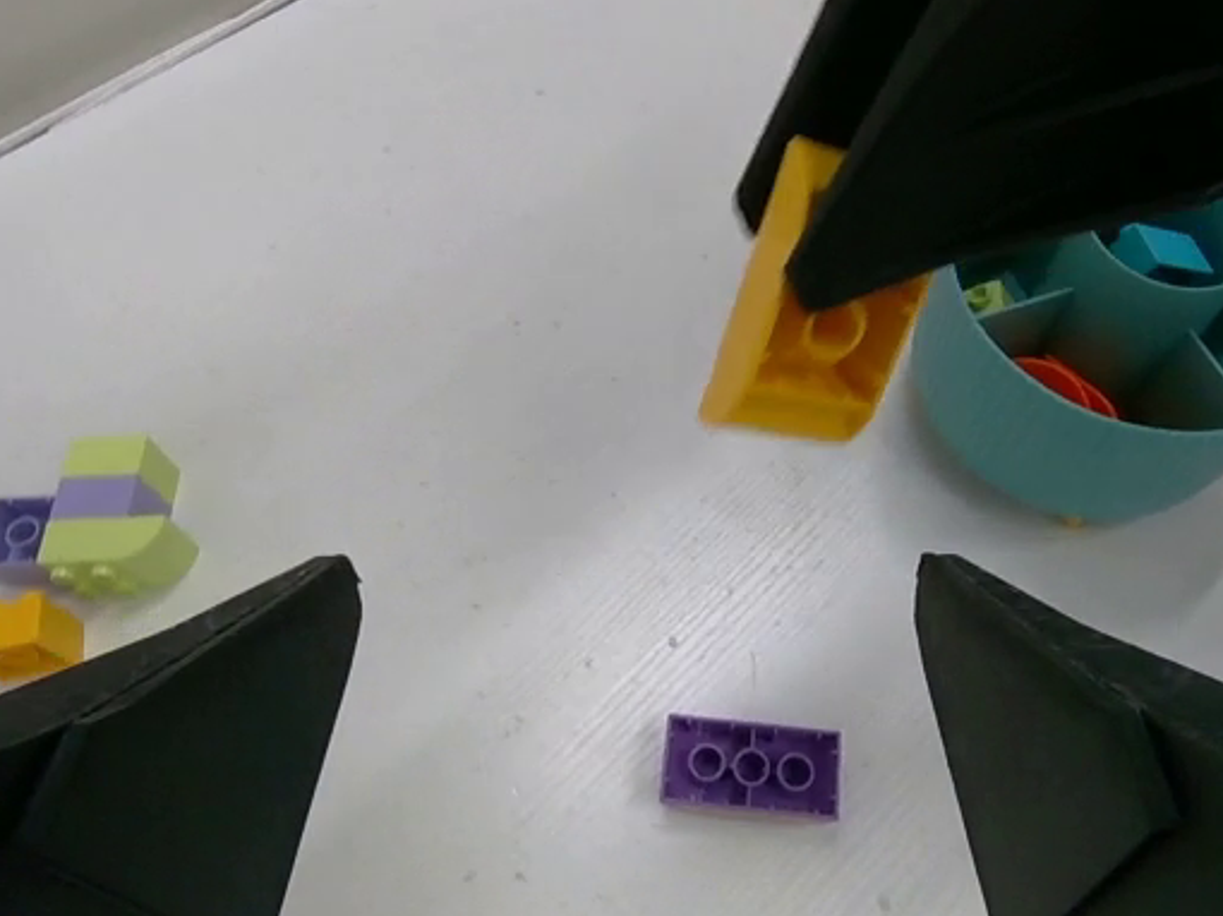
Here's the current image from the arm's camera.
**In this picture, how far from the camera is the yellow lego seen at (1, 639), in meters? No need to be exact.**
0.35 m

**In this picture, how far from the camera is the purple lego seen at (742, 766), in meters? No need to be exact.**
0.34 m

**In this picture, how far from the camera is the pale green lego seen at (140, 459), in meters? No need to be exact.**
0.39 m

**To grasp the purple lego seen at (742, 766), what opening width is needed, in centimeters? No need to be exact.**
3 cm

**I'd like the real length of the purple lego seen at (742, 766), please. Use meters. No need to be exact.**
0.06 m

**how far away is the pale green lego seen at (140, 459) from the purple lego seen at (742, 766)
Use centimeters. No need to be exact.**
27 cm

